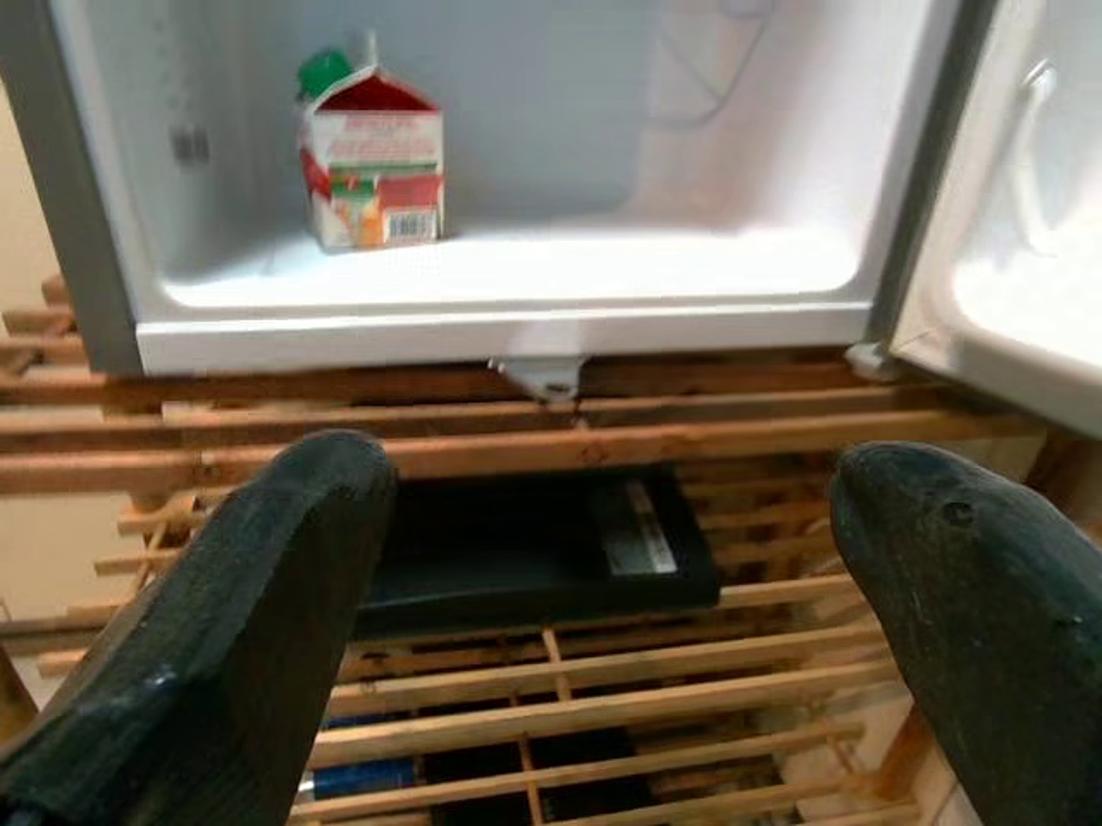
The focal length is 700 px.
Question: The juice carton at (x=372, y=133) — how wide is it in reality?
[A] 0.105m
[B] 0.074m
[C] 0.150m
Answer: [B]

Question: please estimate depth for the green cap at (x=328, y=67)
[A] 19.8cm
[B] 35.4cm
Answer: [B]

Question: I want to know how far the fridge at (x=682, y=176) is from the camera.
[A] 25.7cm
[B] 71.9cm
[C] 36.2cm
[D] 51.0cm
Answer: [D]

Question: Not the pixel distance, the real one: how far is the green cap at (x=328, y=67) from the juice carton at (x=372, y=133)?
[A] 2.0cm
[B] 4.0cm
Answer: [B]

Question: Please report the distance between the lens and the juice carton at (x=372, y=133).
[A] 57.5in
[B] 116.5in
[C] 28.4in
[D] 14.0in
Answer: [D]

